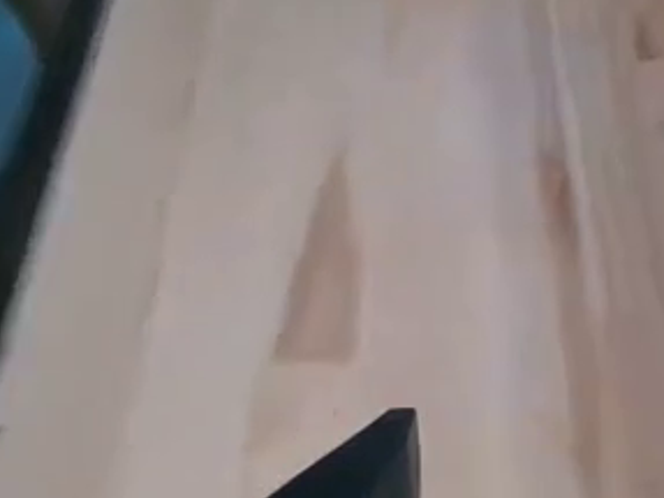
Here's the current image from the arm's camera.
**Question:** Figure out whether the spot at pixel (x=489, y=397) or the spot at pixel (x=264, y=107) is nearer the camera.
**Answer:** the spot at pixel (x=489, y=397)

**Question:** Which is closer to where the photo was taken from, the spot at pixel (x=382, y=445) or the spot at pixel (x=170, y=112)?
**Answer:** the spot at pixel (x=382, y=445)

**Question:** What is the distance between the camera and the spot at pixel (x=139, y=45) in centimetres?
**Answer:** around 40.8 centimetres

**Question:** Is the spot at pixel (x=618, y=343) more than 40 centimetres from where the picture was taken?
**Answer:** no

